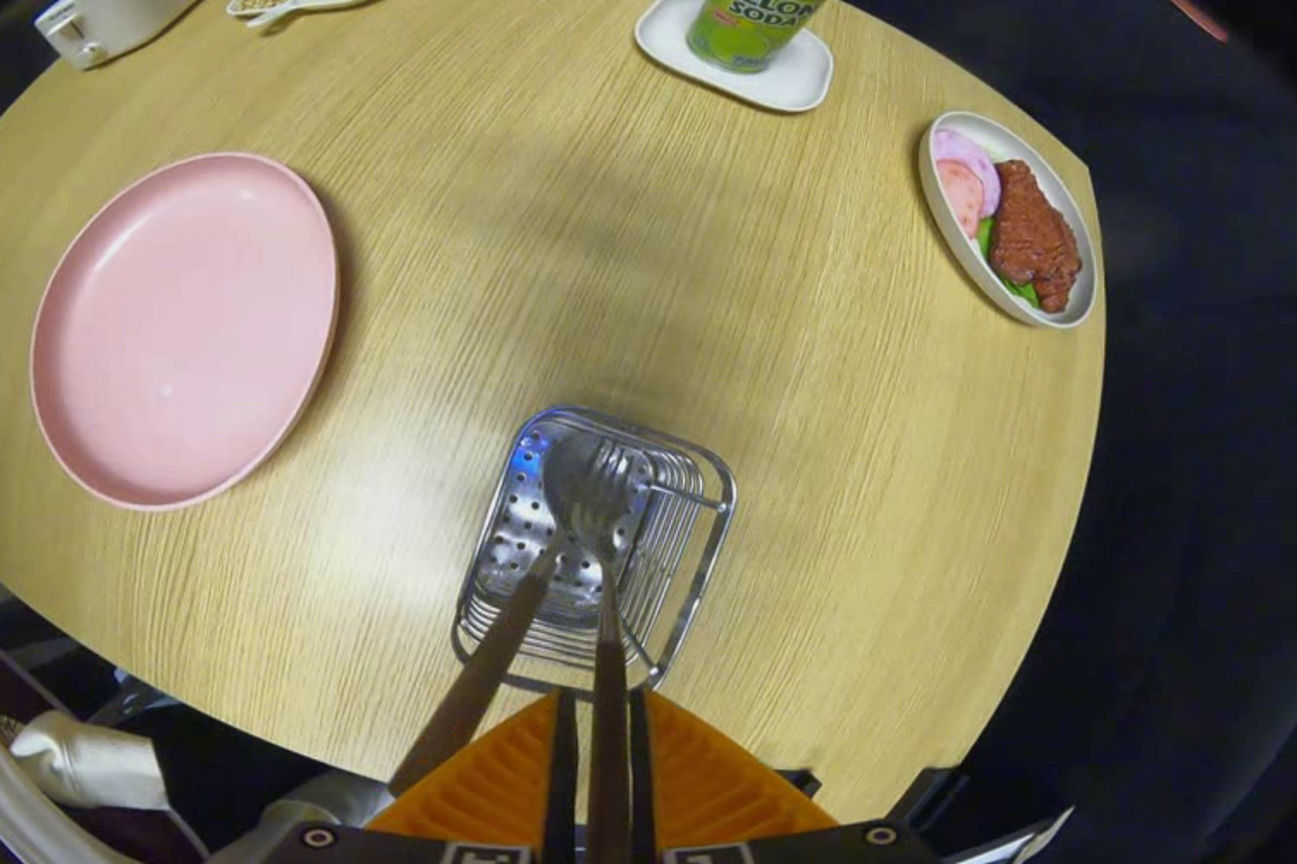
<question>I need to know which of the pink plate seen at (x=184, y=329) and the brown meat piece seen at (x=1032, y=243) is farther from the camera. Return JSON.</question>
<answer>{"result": "brown meat piece"}</answer>
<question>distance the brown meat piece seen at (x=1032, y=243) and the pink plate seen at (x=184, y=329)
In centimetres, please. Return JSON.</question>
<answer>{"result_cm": 53.1}</answer>
